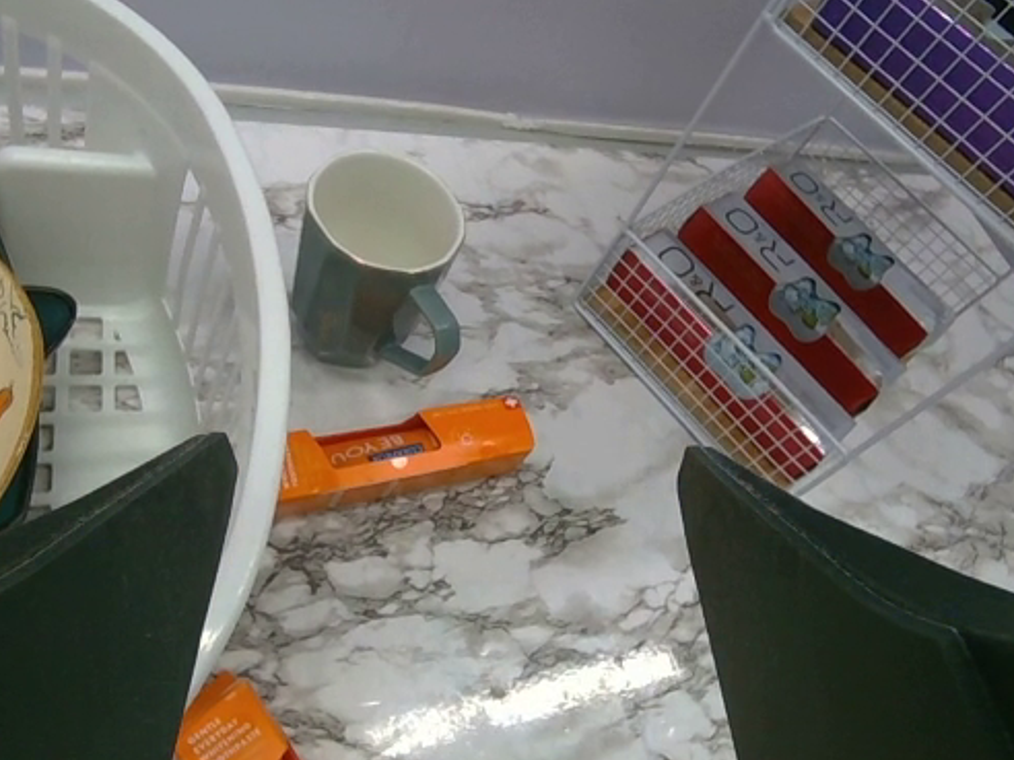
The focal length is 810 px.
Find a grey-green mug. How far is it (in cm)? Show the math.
Location: (382, 225)
Opposite edges: (374, 361), (382, 156)
Span in the image = sqrt((382 - 374)^2 + (361 - 156)^2) = 205 px
Real span ≈ 11.6 cm
Distance = focal length * real span / span in the image = 810 * 11.6 / 205 = 45.8 cm
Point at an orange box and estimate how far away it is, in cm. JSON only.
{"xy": [235, 754], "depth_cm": 32.9}
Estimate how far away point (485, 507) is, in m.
0.47
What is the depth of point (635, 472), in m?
0.52
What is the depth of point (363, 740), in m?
0.38
